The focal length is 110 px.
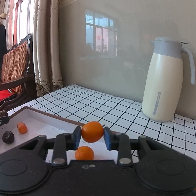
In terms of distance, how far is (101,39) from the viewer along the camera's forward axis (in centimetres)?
48.5

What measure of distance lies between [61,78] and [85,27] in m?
0.356

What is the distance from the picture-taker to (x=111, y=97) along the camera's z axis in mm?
505

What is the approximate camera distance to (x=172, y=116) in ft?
1.176

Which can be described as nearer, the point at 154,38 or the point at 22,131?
the point at 22,131

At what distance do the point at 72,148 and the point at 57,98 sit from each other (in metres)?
0.434

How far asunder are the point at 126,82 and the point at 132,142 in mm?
425

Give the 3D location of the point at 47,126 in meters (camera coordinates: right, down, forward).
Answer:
(-0.150, 0.086, 0.306)

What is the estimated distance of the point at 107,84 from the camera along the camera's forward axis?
0.549 meters

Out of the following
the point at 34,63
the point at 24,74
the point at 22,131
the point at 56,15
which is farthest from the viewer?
the point at 24,74

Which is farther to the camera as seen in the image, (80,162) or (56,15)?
(56,15)

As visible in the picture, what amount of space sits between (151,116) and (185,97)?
7.08 inches

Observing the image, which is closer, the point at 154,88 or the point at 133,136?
the point at 133,136

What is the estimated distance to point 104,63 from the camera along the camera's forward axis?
0.521m

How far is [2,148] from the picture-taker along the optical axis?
20.1 cm

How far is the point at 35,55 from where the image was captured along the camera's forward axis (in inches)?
23.36

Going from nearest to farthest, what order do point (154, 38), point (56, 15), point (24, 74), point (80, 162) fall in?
point (80, 162)
point (154, 38)
point (56, 15)
point (24, 74)

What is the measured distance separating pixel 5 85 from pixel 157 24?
868 mm

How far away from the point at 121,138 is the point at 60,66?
0.723 m

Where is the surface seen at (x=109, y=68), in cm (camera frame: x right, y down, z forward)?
(5.7, -13.9, 51.3)

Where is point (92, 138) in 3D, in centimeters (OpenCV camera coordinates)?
(-0.6, 4.7, 12.5)

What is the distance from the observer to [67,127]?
11.25 inches

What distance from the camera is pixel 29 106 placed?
418mm
